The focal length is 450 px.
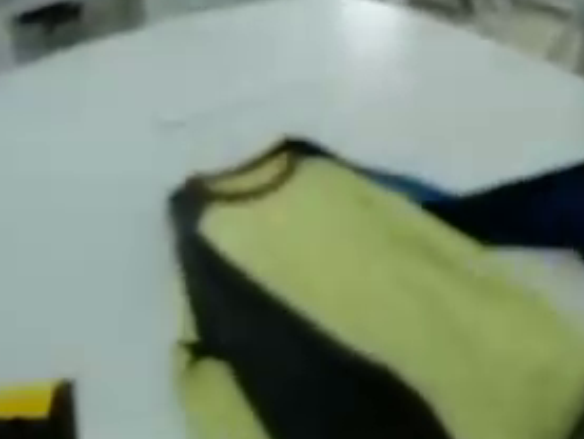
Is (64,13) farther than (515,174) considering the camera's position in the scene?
Yes

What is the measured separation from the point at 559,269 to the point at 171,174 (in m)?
0.44

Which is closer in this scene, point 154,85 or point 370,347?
point 370,347

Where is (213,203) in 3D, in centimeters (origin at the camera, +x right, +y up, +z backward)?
(-8.2, 1.6, -46.7)

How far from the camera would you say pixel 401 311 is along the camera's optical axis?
0.35 m

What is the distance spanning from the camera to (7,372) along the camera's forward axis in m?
0.31

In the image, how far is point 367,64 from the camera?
76.7cm

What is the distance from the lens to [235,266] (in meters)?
0.40

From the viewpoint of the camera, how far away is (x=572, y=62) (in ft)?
6.44

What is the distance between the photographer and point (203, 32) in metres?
0.97

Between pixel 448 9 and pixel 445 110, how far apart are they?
362.9 centimetres

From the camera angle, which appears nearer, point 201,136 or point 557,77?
point 201,136

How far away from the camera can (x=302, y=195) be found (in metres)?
0.47

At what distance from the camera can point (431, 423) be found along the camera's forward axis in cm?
27.0

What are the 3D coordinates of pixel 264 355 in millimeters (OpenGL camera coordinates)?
(-21, -101, -323)

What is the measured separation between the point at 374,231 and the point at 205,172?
0.22 m

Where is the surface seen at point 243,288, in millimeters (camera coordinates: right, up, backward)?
(-41, -58, -376)

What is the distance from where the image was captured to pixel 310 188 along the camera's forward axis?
0.48 metres

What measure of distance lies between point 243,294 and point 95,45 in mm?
904

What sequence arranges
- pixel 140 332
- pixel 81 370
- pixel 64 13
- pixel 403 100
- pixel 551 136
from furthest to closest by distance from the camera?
pixel 64 13
pixel 403 100
pixel 551 136
pixel 140 332
pixel 81 370

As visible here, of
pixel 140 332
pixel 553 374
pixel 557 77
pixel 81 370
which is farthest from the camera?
pixel 557 77

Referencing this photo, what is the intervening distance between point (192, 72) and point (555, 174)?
0.63 m

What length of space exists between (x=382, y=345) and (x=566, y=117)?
0.52m
